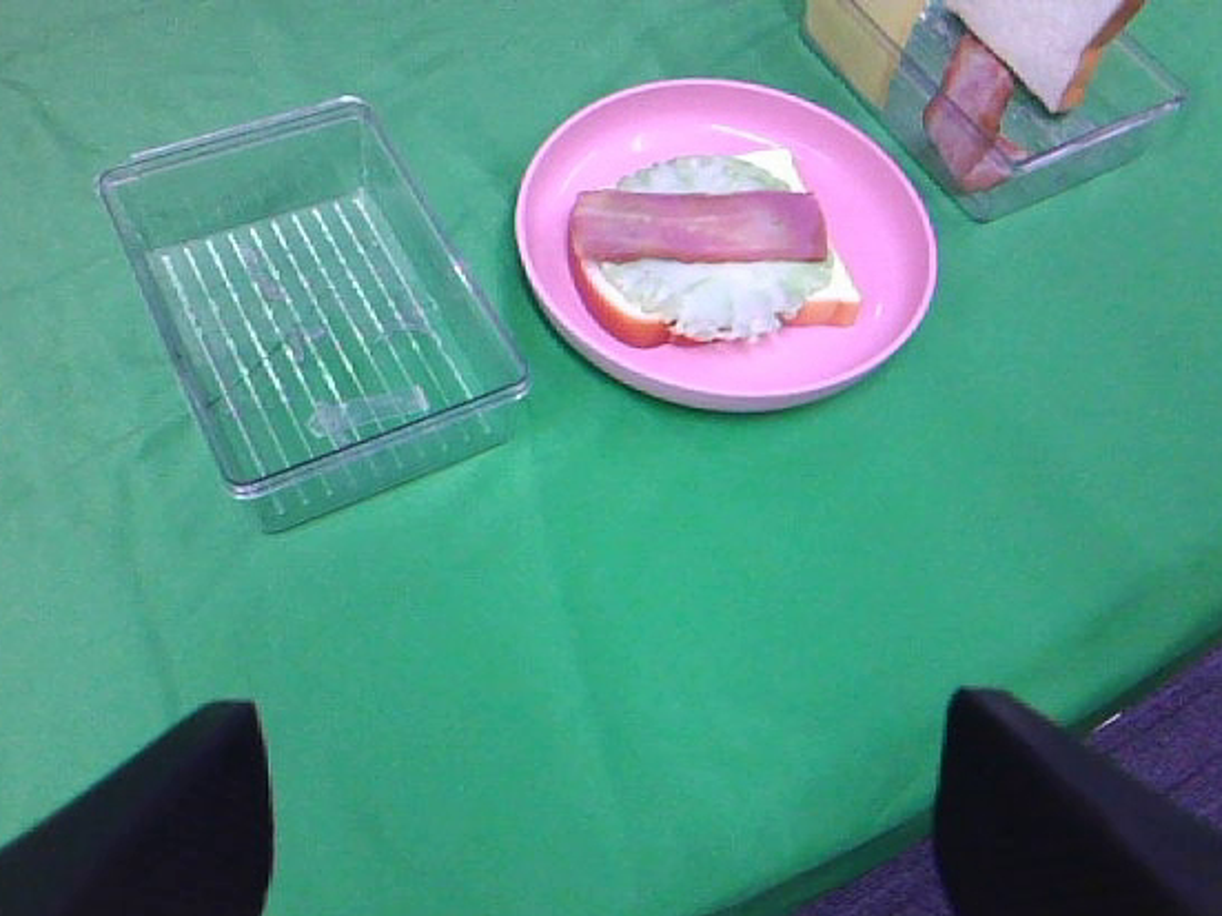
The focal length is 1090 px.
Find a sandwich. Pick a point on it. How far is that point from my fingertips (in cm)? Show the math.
Where the fingertips would meet: pixel (600, 771), depth: about 12.1 cm
Sandwich: pixel (706, 249), depth: about 53.6 cm
Ahead = object depth - fingertip depth = 53.6 - 12.1 = 41.5 cm
Right of the fingertips: about 5.2 cm
Down from the fingertips: about -14.6 cm
Total distance = sqrt(ahead^2 + right^2 + down^2) = sqrt(41.5^2 + 5.2^2 + (-14.6)^2) = 44.3 cm
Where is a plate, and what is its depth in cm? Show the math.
Position in the image: (646, 123)
Opposite edges: (517, 246), (934, 246)
Size in pixels = 934 - 517 = 417 px
Actual size: about 20.9 cm
Distance = focal length * actual size / size in pixels = 1090 * 20.9 / 417 = 54.6 cm
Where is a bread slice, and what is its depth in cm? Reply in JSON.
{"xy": [834, 304], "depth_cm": 54.1}
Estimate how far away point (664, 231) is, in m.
0.54
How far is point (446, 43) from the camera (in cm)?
63.9
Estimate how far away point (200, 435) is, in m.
0.49
